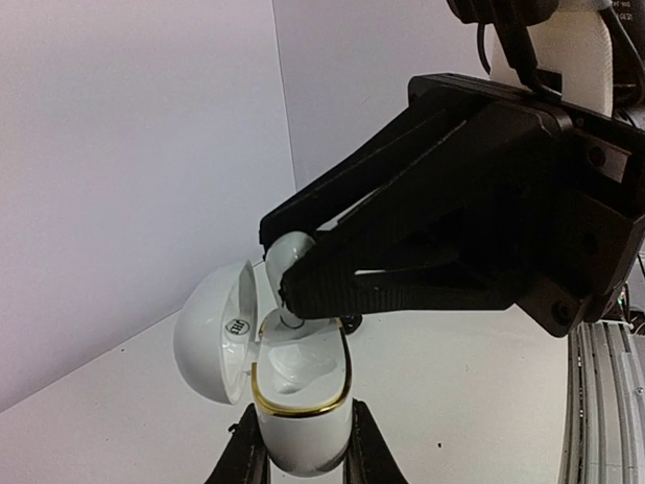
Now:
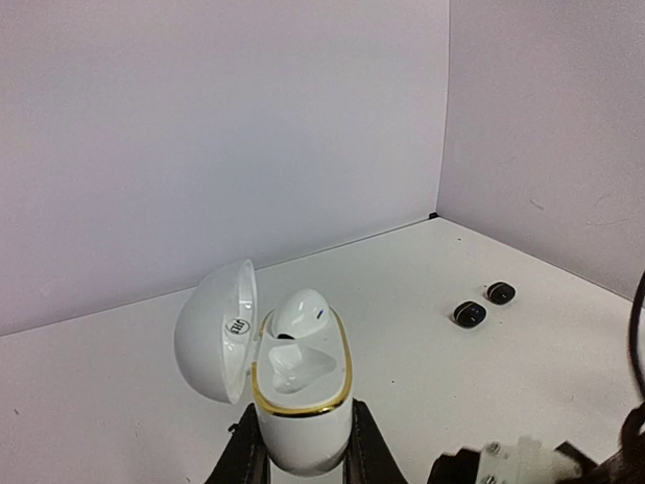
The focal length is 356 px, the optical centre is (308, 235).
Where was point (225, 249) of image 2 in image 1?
[105, 321]
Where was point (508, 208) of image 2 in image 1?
hidden
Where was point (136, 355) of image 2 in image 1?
[48, 443]
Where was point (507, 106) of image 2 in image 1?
[344, 118]
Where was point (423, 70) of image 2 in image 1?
[257, 102]
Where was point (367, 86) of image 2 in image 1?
[204, 131]
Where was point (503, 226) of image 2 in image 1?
hidden
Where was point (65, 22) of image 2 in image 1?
out of view
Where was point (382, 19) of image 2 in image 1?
[209, 63]
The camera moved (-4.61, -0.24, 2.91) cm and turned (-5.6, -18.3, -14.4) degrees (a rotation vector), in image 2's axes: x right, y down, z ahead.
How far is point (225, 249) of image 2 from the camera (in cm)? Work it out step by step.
In image 1: (105, 321)
Lens distortion: too large to triangulate
Estimated depth ~ 66.2 cm
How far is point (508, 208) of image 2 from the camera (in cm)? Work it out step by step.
In image 1: hidden, so can't triangulate
Estimated depth ~ 79.6 cm
